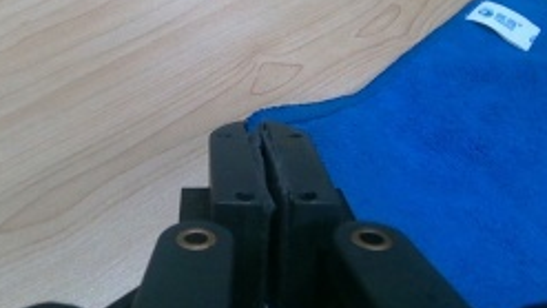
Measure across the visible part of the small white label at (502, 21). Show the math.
Actual size ≈ 3.3 cm
Opposite edges: (476, 7), (532, 38)
Size in the image = √((532 − 476)² + (38 − 7)²) = 64 px
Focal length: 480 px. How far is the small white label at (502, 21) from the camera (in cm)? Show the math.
Distance = focal length × actual size / size in the image = 480 × 3.3 / 64 = 24.8 cm
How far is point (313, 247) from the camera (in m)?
0.080
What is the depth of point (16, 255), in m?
0.184
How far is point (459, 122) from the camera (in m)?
0.224
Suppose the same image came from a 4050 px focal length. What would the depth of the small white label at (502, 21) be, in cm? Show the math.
Distance = focal length × actual size / size in the image = 4050 × 3.3 / 64 = 208.8 cm
